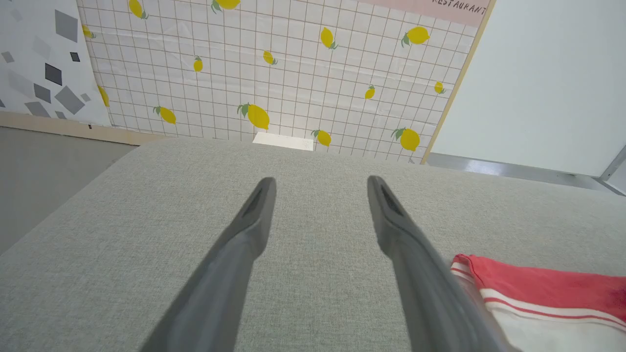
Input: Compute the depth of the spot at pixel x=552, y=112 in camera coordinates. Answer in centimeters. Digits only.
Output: 103.9
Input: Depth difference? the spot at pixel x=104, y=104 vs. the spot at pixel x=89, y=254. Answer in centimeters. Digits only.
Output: 67.3
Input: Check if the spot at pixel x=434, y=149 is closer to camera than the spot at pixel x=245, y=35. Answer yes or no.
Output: No
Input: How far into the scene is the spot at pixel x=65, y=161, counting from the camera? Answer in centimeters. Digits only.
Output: 84.0
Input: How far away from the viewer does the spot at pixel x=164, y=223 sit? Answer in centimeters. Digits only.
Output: 24.0
